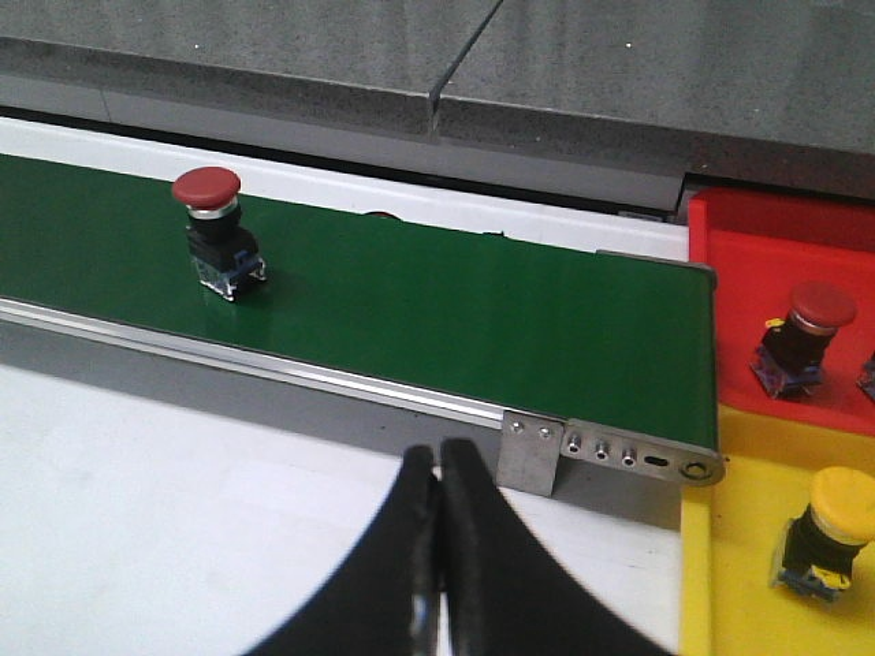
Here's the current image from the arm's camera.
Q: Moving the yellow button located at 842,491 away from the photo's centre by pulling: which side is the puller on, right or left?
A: right
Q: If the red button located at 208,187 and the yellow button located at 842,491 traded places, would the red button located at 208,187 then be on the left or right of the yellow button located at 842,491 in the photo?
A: right
